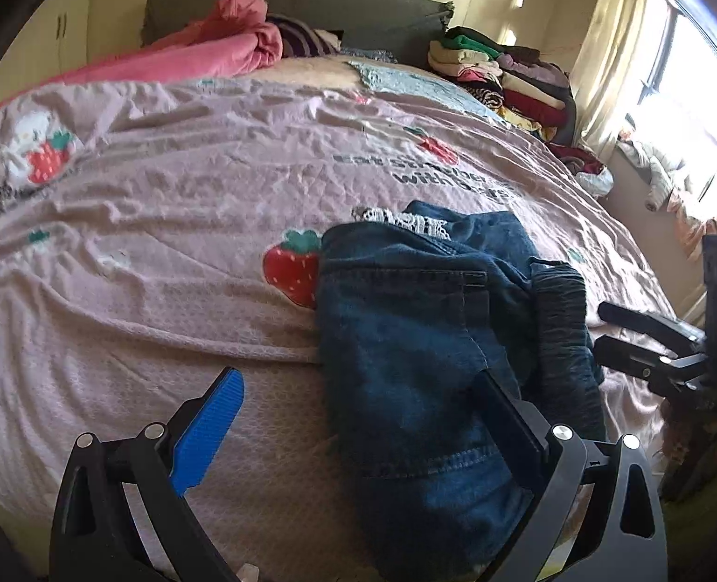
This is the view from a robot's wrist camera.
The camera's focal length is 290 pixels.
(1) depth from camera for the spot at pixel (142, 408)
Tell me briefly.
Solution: Relative to the camera, the spot at pixel (142, 408) sits at a depth of 0.104 m.
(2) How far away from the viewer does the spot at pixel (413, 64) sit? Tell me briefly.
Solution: The camera is separated from the spot at pixel (413, 64) by 1.451 m.
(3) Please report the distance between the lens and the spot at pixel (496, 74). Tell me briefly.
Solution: The z-distance from the camera to the spot at pixel (496, 74) is 1.174 m.
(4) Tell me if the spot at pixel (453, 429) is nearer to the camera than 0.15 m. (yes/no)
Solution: Yes.
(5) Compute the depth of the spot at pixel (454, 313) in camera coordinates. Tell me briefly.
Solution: The spot at pixel (454, 313) appears at a camera distance of 0.131 m.
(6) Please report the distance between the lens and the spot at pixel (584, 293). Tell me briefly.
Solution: The spot at pixel (584, 293) appears at a camera distance of 0.117 m.
